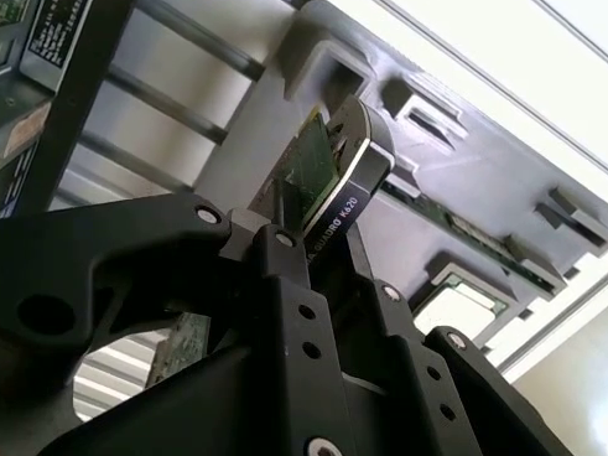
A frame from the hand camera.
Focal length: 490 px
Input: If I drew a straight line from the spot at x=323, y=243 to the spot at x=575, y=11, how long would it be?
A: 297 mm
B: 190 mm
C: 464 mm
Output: B: 190 mm
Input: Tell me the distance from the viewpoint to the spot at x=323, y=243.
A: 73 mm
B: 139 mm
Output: B: 139 mm
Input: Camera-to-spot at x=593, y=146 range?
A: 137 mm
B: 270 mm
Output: B: 270 mm
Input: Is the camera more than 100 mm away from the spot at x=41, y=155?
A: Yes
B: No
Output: A: Yes
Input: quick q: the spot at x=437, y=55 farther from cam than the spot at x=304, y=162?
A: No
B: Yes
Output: B: Yes
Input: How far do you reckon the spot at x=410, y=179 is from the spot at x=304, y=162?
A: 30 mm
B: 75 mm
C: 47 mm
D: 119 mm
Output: D: 119 mm
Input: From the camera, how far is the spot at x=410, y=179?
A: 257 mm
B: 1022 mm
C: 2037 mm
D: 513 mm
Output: A: 257 mm
